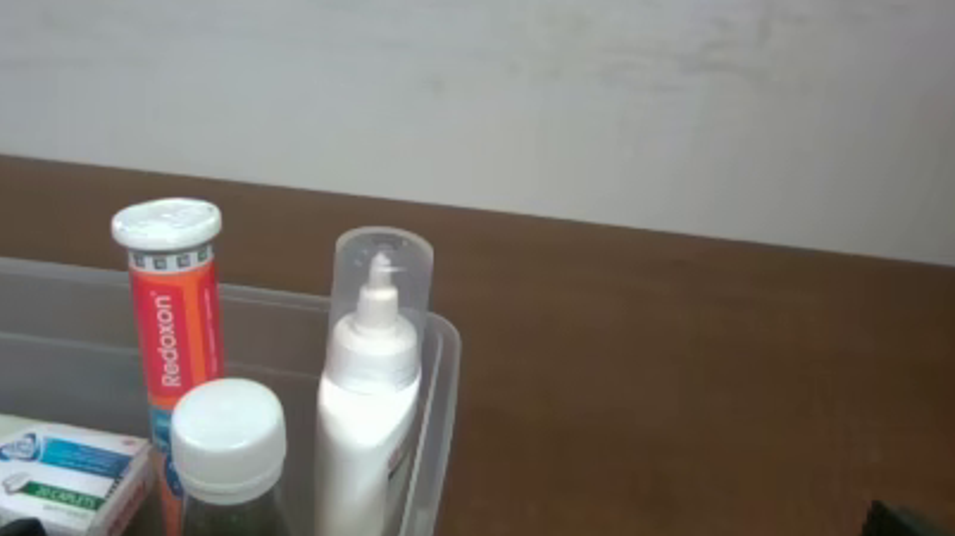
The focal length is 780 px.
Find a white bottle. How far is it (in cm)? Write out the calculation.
Location: (372, 375)
Opposite edges: (319, 409), (409, 419)
Apparent size = √((409 - 319)² + (419 - 409)²) = 91 px
Physical size ≈ 2.8 cm
Depth = focal length × physical size / apparent size = 780 × 2.8 / 91 = 24.0 cm
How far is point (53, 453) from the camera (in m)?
0.301
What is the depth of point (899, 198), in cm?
57.6
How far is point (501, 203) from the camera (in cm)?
62.8
